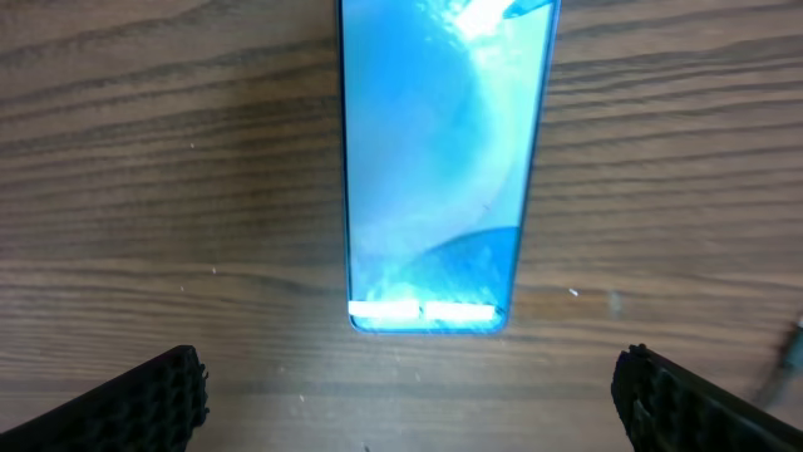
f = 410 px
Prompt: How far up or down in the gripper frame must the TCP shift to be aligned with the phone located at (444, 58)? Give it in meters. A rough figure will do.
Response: 0.06 m up.

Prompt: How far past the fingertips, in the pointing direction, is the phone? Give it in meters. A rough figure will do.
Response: 0.09 m.

